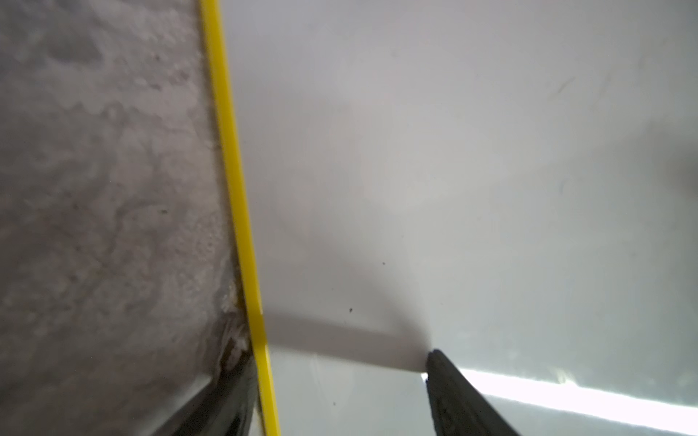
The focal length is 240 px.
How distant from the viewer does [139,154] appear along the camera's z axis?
7.0 cm

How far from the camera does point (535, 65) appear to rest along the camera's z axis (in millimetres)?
74

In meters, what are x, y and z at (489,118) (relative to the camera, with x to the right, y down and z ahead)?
(0.046, -0.031, 0.077)

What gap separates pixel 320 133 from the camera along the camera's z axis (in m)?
0.08

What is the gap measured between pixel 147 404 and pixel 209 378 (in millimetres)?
17

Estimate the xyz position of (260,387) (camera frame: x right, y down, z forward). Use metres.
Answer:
(-0.030, 0.057, 0.090)

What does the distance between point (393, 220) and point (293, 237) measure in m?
0.04

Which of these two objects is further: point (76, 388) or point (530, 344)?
point (530, 344)

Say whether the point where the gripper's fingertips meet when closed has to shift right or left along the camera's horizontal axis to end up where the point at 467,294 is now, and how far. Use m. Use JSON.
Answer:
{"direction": "right", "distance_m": 0.045}

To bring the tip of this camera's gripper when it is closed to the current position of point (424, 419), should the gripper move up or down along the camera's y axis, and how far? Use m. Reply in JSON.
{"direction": "down", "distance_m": 0.025}

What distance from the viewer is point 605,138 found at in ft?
0.26

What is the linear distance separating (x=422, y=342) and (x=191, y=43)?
0.408 ft

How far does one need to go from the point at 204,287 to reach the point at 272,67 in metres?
0.07

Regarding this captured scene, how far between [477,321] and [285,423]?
0.08 m

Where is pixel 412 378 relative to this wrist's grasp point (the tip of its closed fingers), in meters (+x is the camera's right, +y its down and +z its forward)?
(0.028, 0.008, 0.002)

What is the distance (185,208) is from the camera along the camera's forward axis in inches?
3.08

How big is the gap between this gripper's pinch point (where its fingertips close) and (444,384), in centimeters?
3.7

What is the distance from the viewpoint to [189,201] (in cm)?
7.9

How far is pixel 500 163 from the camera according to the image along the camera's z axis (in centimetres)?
7.9

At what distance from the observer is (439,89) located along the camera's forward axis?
75 millimetres

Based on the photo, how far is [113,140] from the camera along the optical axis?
67 millimetres

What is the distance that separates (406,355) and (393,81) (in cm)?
9.2

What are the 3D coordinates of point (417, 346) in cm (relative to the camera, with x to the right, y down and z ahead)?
(2.9, 4.5, 9.5)
